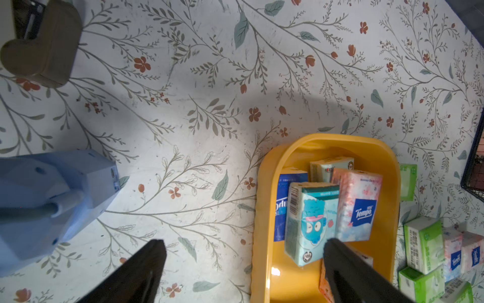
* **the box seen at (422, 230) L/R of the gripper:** right
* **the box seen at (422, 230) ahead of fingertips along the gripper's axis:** 5.0 inches
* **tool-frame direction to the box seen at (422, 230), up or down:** down
